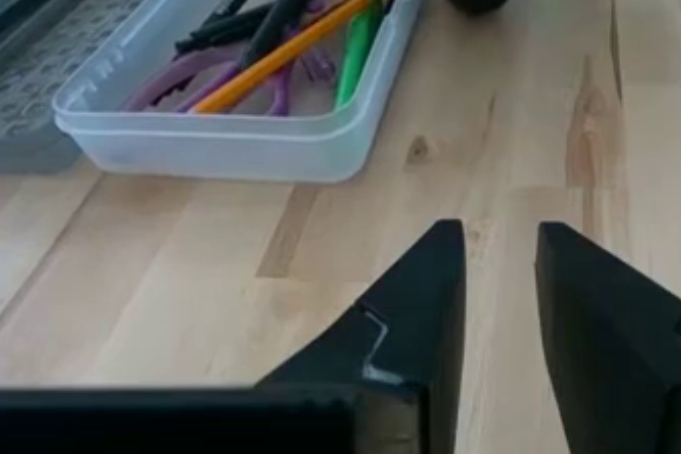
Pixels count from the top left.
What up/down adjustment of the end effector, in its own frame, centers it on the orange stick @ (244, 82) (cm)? down 2.3 centimetres
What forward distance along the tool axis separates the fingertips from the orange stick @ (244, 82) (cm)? 18.3 centimetres
